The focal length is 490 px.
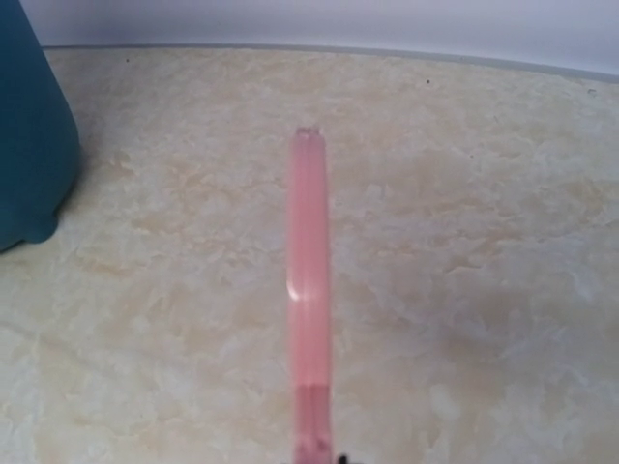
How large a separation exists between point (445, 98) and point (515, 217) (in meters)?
0.161

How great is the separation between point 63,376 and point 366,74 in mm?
415

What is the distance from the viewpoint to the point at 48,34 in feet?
2.249

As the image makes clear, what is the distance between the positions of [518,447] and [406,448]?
0.230ft

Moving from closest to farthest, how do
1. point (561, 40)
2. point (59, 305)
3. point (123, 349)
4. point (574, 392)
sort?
1. point (574, 392)
2. point (123, 349)
3. point (59, 305)
4. point (561, 40)

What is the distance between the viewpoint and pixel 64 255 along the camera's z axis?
42.1 cm

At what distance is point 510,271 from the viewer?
0.352 m

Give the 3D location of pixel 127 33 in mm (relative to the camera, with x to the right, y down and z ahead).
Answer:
(-252, -283, 650)

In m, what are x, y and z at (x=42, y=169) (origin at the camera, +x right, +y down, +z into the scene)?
(-0.230, -0.055, 0.401)

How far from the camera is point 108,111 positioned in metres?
0.547

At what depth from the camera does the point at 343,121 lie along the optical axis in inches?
18.77

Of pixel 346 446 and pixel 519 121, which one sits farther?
pixel 519 121

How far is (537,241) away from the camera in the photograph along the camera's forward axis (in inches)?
14.35

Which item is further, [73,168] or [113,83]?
[113,83]

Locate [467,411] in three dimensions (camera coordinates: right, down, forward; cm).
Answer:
(10.4, 11.4, 29.6)

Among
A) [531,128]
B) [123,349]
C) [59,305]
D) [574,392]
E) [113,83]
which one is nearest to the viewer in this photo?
[574,392]

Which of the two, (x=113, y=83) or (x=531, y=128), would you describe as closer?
(x=531, y=128)

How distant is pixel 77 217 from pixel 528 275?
0.399m

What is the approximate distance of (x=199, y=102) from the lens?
528 millimetres

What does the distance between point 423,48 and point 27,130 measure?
426 mm

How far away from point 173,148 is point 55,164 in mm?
119

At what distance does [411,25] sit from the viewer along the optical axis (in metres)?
0.531

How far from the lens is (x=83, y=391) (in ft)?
1.106
